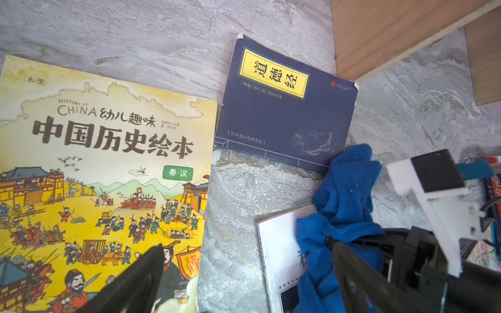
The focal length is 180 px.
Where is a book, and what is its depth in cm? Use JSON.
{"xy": [287, 108], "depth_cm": 23.3}
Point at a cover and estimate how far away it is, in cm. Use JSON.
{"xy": [284, 259], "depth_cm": 22.3}
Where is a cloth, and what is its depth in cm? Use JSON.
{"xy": [341, 220], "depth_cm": 20.9}
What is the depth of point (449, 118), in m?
0.356
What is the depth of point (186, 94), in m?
0.208
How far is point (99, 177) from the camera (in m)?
0.172
